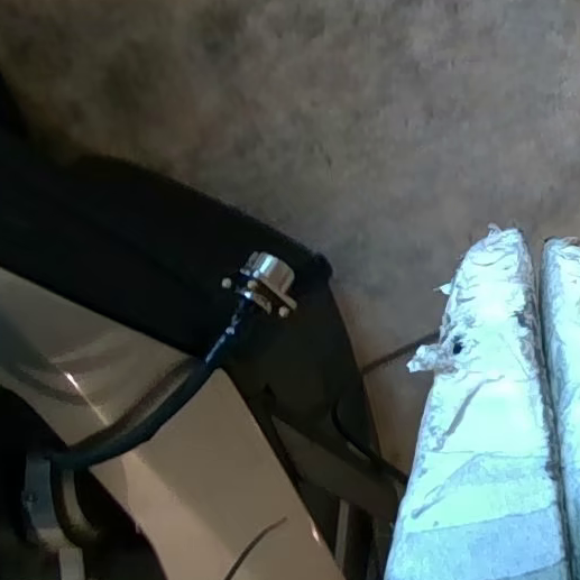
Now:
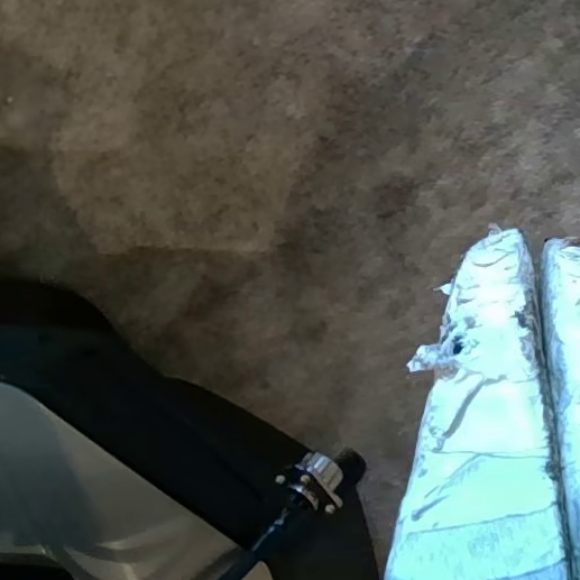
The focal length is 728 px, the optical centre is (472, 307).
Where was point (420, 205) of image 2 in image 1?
[249, 32]
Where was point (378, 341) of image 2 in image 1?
[228, 178]
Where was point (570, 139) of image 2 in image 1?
out of view
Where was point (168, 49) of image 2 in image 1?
out of view
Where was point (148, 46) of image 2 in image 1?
out of view
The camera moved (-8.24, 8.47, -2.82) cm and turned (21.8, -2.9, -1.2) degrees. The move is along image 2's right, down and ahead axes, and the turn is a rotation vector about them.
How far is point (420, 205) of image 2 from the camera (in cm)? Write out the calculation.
In image 1: (249, 32)
Lens distortion: small
With the camera's turn undone = (249, 32) rotated by (-21.8, 2.9, 1.2) degrees = (305, 319)
Shift in x = 305 - 420 = -115 px
Pixels from centre = 305 - 472 = -167 px
Depth = (focal length × move right - pixels from centre × move ahead) / shift = (728 × (-8.24) - (-167) × (-2.82)) / (-115) = (-5998.72 - 470.94) / (-115) = -6469.66 / (-115) = 56.3 cm
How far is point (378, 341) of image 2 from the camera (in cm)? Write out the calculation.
In image 1: (228, 178)
Lens distortion: small
With the camera's turn undone = (228, 178) rotated by (-21.8, 2.9, 1.2) degrees = (268, 454)
Shift in y = 454 - 341 = 113 px
Pixels from centre = 454 - 307 = 147 px
Depth = (focal length × move down - pixels from centre × move ahead) / shift = (728 × 8.47 - 147 × (-2.82)) / 113 = (6166.16 - (-414.54)) / 113 = 6580.7 / 113 = 58.2 cm
